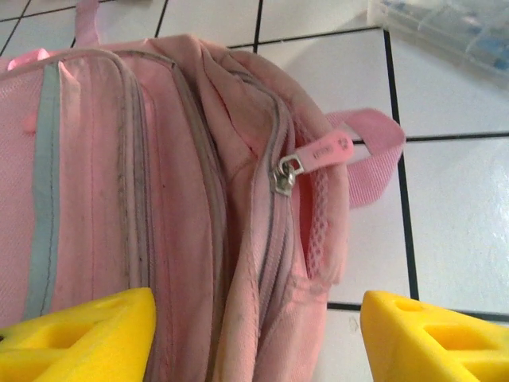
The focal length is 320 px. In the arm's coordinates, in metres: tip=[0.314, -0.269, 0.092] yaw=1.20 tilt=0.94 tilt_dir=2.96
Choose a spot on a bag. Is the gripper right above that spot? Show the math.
Bag: pixel (170, 166)
Going straight down, the gripper lands at: (272, 314)
Offset right in the image ≈ -0.050 m
Offset up in the image ≈ 0.070 m
Image right, in the arm's axes = (cos(yaw), sin(yaw)) = (cos(1.20), sin(1.20)) = (0.362, 0.932)
Image up, in the arm's axes = (-sin(yaw), cos(yaw)) = (-0.932, 0.362)
Move = offset right * image right + offset up * image up = -0.050 * (0.362, 0.932) + 0.070 * (-0.932, 0.362) = (-0.083, -0.021) m
Target = tip + move = (0.314, -0.269) + (-0.083, -0.021) = (0.231, -0.290) m
Length of the move = sqrt((-0.083)^2 + (-0.021)^2) = 0.086 m
Lined up (within 0.02 m)? 0.086 >= 0.02, so no
